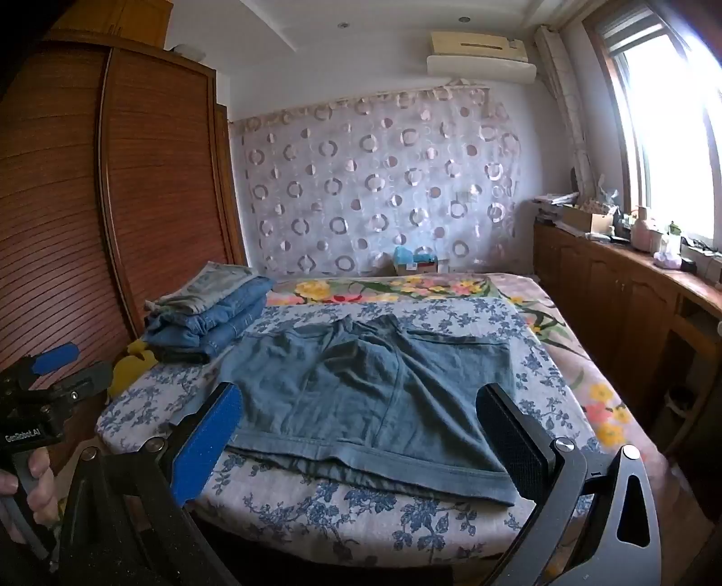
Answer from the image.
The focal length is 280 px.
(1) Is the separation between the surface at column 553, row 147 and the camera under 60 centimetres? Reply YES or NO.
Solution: NO.
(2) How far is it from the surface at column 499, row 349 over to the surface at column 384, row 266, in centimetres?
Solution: 189.7 centimetres.
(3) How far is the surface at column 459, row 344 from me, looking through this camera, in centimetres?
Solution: 32.5 centimetres.
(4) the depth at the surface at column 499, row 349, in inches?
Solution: 11.8 inches.
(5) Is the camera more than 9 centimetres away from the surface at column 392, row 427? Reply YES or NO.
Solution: YES.
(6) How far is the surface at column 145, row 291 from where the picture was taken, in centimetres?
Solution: 88.6 centimetres.
